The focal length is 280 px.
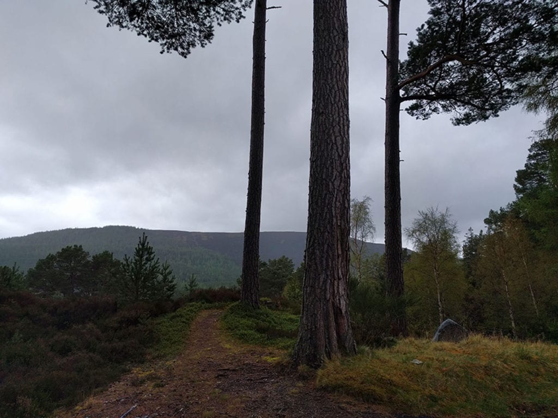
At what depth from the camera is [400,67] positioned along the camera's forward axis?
315 inches

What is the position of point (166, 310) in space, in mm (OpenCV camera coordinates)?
(-3610, 3261, 9062)

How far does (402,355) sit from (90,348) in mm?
5961

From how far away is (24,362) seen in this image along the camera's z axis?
4867 millimetres

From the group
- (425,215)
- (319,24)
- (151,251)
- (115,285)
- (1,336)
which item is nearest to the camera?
(319,24)

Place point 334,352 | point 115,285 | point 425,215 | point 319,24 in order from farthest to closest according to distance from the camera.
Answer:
point 115,285, point 425,215, point 319,24, point 334,352

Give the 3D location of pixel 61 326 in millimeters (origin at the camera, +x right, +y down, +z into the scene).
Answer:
(-5631, 3045, 7324)

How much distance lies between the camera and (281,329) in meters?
6.75

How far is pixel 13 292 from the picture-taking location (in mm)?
9266

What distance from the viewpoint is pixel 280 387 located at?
322 cm

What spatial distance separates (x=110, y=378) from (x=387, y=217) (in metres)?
6.82

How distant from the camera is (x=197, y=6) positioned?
7152 mm

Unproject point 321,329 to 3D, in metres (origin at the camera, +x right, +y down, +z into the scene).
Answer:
(0.56, 1.58, 3.71)

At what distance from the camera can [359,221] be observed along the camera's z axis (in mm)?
23578

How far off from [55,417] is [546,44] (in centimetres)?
1117

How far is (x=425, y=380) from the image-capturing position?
3004mm

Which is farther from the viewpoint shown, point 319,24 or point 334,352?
point 319,24

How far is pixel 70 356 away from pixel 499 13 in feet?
38.5

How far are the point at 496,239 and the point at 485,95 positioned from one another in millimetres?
14708

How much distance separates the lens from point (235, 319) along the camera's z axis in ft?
25.3

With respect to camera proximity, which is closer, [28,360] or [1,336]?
[28,360]

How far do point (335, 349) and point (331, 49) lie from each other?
440cm
